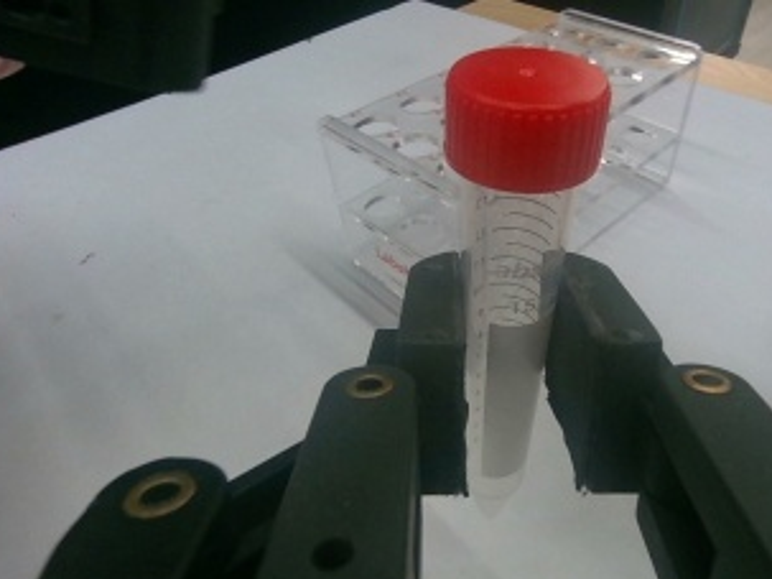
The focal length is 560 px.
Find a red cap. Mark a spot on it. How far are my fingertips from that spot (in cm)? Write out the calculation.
Where the fingertips would meet: pixel (509, 348), depth ≈ 11.2 cm
Red cap: pixel (528, 95), depth ≈ 5.9 cm
Forward = object depth - fingertip depth = 5.9 - 11.2 = -5.3 cm
Right of the fingertips ≈ -0.2 cm
Down from the fingertips ≈ -3.1 cm
Distance = √(forward² + right² + down²) = √((-5.3)² + (-0.2)² + (-3.1)²) = 6.1 cm
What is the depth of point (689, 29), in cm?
154.2
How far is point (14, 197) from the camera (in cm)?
31.8
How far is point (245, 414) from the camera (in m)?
0.210
